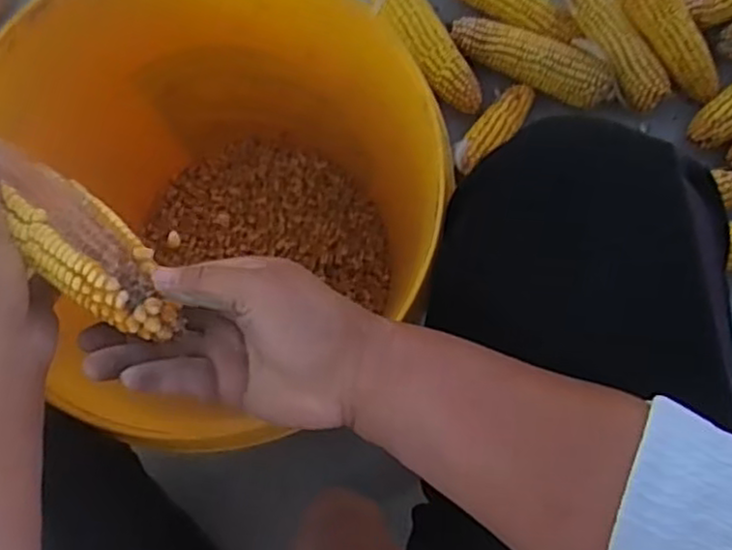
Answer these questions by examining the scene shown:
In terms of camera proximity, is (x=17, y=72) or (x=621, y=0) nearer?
(x=17, y=72)

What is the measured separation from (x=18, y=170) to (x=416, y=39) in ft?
1.558

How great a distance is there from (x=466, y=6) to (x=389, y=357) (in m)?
0.569

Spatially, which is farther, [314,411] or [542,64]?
[542,64]

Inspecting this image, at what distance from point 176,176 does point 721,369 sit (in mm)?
529

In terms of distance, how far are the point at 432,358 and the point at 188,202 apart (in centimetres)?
45.8

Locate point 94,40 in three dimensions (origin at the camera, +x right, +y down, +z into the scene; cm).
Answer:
(-18.3, -15.8, 47.7)

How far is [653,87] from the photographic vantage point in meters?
0.741

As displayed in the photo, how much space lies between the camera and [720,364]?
353mm

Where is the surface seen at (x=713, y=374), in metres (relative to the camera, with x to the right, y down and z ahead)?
(0.168, 0.048, 0.354)

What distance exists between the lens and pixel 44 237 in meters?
0.346

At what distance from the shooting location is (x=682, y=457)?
0.282 meters

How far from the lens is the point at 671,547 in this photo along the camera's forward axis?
27.0 cm

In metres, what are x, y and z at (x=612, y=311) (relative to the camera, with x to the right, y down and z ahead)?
(0.137, 0.020, 0.406)

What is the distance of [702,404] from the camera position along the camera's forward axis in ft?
1.170

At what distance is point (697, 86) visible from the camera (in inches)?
29.54

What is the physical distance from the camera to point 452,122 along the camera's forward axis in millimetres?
764

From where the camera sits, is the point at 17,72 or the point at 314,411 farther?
the point at 17,72

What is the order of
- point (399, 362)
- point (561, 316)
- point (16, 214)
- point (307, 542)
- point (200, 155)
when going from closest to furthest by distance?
point (399, 362) → point (16, 214) → point (561, 316) → point (307, 542) → point (200, 155)

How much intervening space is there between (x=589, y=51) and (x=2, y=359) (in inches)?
24.43

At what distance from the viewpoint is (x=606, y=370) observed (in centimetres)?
40.9

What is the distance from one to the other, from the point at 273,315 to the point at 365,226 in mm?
423

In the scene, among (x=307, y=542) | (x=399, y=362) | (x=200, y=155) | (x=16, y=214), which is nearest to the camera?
(x=399, y=362)
